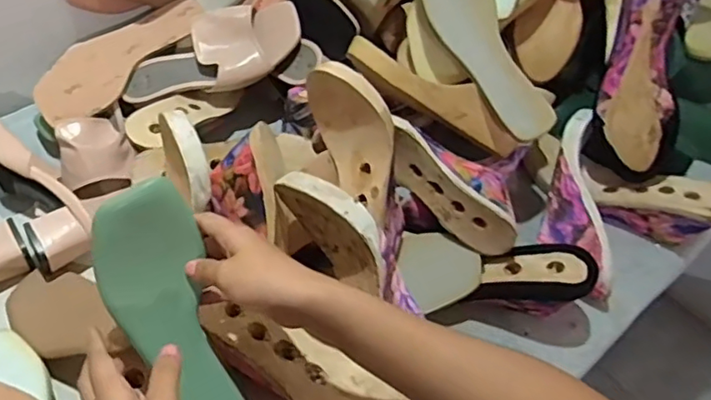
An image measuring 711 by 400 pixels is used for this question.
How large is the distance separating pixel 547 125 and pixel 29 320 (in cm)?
57.3

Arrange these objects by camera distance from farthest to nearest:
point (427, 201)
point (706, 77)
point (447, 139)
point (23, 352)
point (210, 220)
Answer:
point (706, 77) → point (447, 139) → point (427, 201) → point (23, 352) → point (210, 220)

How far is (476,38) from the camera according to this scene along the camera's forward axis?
65.4 cm

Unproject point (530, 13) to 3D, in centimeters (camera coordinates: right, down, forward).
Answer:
(21.8, -23.5, 75.7)

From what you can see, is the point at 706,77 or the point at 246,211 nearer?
the point at 246,211

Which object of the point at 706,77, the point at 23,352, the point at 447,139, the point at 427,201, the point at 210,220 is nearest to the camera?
the point at 210,220

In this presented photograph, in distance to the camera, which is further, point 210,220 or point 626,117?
point 626,117

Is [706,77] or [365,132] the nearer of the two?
[365,132]

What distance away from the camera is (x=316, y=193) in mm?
537

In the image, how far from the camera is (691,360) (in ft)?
4.68

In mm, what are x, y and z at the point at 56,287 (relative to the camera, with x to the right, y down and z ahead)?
(-312, 91, 598)

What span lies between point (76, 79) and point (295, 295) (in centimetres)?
45.3

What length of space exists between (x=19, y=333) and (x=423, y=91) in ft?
1.58

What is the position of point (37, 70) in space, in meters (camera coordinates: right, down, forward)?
(-0.418, -0.170, 0.737)

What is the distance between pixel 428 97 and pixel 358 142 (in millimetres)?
107

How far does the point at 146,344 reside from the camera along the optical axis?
461 mm

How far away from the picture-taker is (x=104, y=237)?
430 mm

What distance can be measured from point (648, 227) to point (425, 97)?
315 mm

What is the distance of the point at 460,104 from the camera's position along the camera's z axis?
66.9 centimetres

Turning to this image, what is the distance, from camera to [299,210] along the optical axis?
583mm

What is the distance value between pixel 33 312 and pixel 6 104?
318 millimetres

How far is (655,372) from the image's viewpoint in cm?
140.9

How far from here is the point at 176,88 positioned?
717 millimetres
